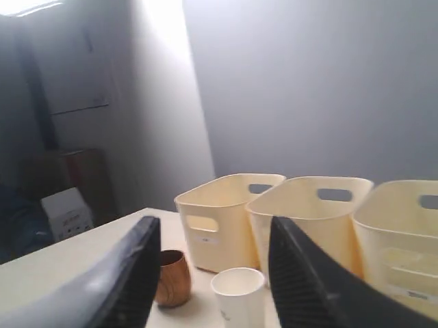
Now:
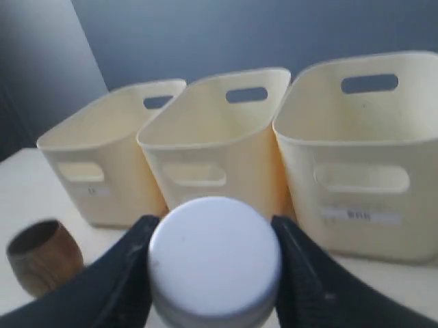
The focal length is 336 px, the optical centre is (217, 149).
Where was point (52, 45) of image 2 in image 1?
[181, 134]
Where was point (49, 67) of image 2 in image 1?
[173, 150]
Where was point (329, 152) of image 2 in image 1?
[393, 237]
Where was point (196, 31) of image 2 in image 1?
[297, 140]
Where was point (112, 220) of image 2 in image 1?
[213, 268]
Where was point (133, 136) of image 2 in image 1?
[243, 205]
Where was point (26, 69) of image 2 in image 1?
[155, 148]
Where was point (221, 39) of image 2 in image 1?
[318, 148]
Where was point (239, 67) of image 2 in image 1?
[331, 173]
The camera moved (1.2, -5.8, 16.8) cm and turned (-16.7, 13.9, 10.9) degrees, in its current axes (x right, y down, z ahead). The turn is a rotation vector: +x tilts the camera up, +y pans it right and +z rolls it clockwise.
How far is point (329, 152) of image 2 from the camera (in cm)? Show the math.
Same point in image 1: (393, 237)
Lens distortion: small
With the camera's turn undone = (393, 237) rotated by (16.7, -13.9, -10.9) degrees = (300, 110)
Disparity in y = 110 - 152 = -42 px
Pixels from centre = 110 - 149 = -39 px
Depth = (focal length * move down - pixels from centre * move ahead) / disparity = (336 * (-5.8) - (-39) * 16.8) / (-42) = (-1948.8 - (-655.2)) / (-42) = -1293.6 / (-42) = 30.8 cm
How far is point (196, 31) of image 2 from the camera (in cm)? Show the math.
Same point in image 1: (297, 140)
Lens distortion: small
With the camera's turn undone = (297, 140) rotated by (16.7, -13.9, -10.9) degrees = (203, 32)
Disparity in x = 203 - 196 = 7 px, too small to triangulate
Estimated depth: about 90.7 cm
